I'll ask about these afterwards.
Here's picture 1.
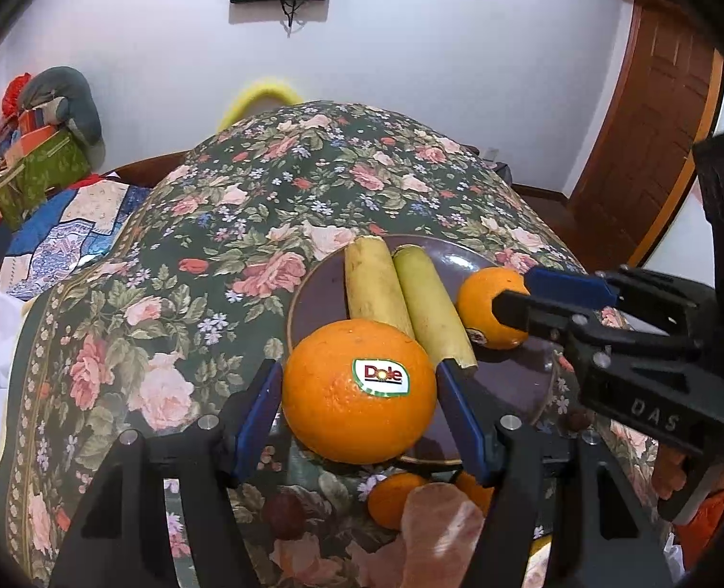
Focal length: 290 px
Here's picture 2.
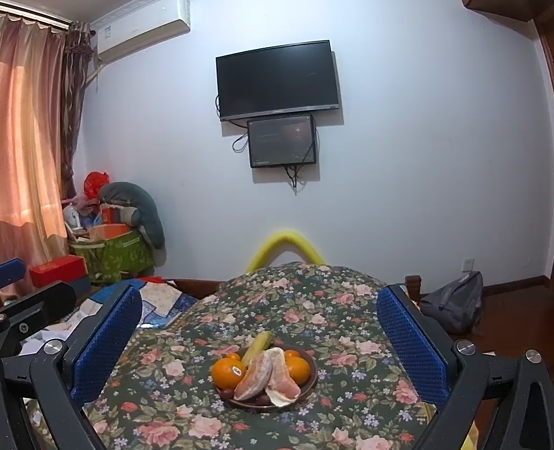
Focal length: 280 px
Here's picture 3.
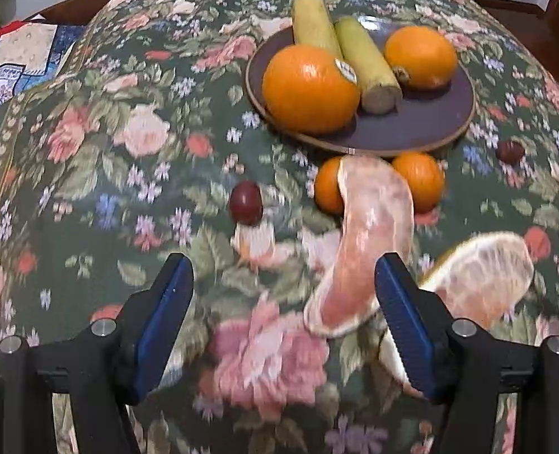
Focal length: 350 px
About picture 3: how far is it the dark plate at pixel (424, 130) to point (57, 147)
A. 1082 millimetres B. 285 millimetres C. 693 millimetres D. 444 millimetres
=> B.
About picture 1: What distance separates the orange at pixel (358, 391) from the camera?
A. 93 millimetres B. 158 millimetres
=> A.
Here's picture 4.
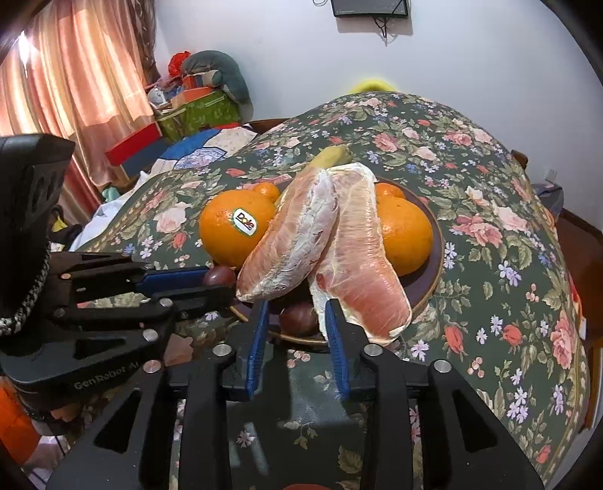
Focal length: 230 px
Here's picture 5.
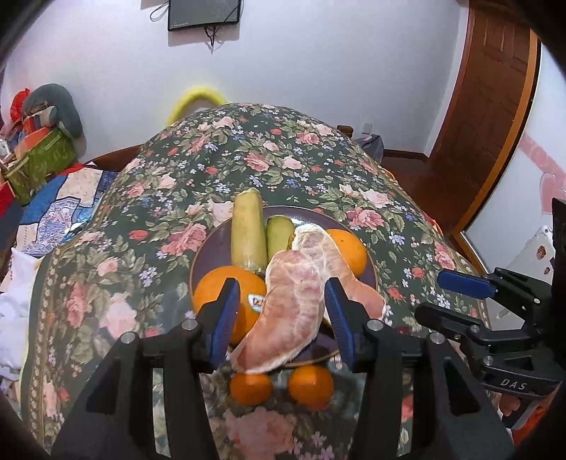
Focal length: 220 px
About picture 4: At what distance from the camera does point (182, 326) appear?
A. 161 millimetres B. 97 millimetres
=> A.
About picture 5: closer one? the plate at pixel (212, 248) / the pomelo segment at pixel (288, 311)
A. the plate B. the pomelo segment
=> B.
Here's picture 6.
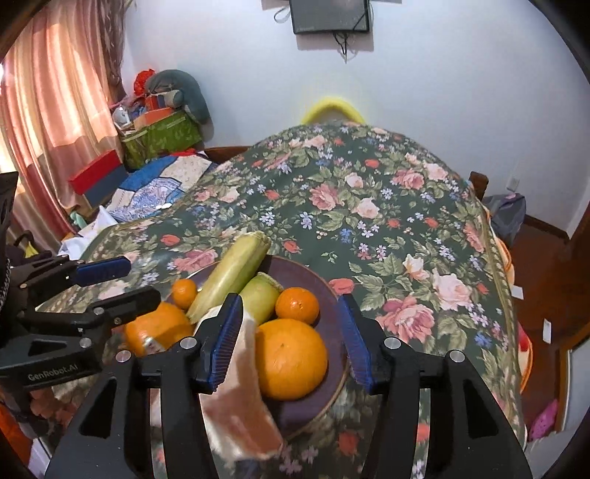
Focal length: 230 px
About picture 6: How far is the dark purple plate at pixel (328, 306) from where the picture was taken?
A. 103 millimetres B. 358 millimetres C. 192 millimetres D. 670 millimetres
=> C.
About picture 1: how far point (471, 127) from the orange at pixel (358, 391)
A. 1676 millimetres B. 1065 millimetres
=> A.
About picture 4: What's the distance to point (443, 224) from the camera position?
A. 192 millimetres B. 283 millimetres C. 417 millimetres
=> A.
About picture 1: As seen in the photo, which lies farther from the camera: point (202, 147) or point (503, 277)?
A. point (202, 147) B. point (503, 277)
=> A.
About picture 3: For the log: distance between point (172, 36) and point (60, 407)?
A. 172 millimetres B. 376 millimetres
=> B.
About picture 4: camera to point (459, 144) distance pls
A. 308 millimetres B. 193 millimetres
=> A.
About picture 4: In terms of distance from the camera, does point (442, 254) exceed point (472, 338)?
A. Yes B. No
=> A.
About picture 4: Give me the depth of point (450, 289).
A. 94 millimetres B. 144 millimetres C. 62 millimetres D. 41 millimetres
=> B.
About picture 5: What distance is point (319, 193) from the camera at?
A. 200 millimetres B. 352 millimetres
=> B.
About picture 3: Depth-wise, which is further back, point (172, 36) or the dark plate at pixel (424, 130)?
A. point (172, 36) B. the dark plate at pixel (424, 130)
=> A.
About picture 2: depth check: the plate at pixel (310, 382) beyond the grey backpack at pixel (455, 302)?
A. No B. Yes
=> A.
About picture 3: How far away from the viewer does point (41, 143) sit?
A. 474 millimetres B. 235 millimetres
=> B.
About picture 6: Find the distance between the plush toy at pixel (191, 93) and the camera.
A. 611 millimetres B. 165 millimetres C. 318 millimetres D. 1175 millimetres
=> D.
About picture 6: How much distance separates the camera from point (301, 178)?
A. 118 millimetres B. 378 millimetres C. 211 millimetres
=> B.
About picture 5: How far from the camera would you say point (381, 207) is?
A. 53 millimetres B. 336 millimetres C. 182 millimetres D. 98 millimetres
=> B.
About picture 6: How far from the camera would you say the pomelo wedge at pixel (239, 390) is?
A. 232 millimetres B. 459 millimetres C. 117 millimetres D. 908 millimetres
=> C.
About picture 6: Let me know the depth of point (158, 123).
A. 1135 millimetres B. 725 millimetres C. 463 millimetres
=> A.
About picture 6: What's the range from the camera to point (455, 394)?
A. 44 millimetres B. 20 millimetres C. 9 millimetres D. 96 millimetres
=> A.
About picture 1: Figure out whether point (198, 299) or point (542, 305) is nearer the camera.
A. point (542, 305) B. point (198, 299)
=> A.
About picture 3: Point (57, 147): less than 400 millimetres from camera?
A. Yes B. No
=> A.
